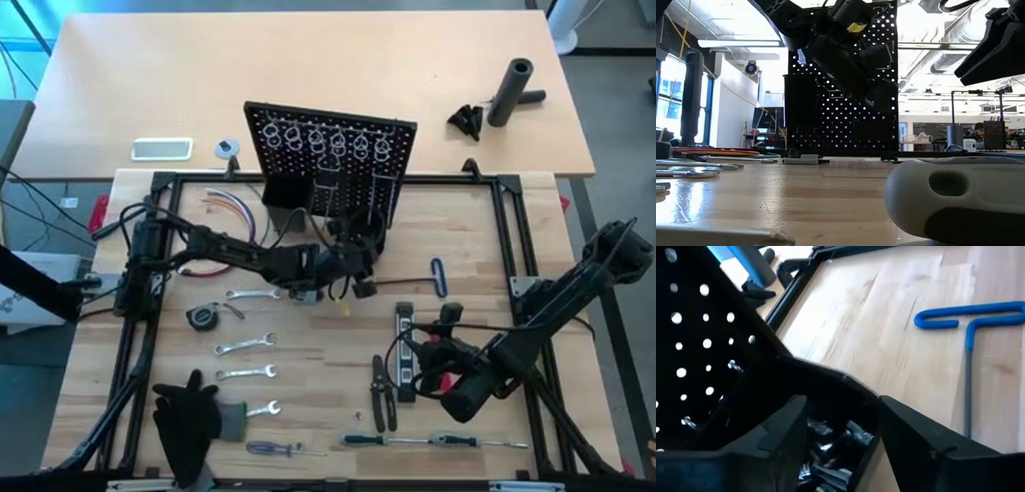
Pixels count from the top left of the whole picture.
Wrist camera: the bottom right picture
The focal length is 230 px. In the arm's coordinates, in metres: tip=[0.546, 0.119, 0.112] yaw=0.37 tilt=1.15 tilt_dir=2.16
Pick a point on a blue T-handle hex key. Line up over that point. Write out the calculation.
Blue T-handle hex key: pixel (998, 321)
Going straight down, the gripper lands at: (898, 475)
Error right in the image ≈ 0.125 m
Error up in the image ≈ 0.120 m
Image right, in the arm's axes = (cos(yaw), sin(yaw)) = (cos(0.37), sin(0.37)) = (0.932, 0.362)
Image up, in the arm's axes = (-sin(yaw), cos(yaw)) = (-0.362, 0.932)
Move = error right * image right + error up * image up = 0.125 * (0.932, 0.362) + 0.120 * (-0.362, 0.932) = (0.073, 0.157) m
Goal = tip + move = (0.546, 0.119) + (0.073, 0.157) = (0.619, 0.276) m
Distance to move = sqrt(0.073^2 + 0.157^2) = 0.173 m
Lined up already (within 0.02 m)? 0.173 >= 0.02, so no
